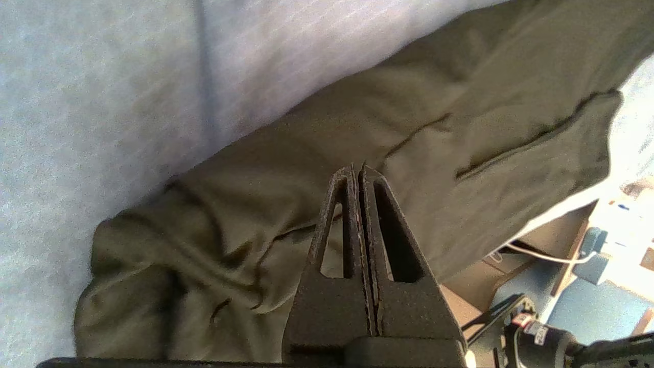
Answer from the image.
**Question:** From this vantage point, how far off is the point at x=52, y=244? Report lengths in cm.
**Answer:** Maybe 13 centimetres.

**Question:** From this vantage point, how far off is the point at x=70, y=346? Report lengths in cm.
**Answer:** Maybe 15 centimetres.

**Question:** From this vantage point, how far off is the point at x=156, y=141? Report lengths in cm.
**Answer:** Maybe 13 centimetres.

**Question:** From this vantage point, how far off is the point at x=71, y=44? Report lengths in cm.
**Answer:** Maybe 11 centimetres.

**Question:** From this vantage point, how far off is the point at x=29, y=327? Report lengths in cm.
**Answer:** Maybe 13 centimetres.

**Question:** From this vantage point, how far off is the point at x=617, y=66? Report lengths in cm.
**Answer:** Maybe 38 centimetres.

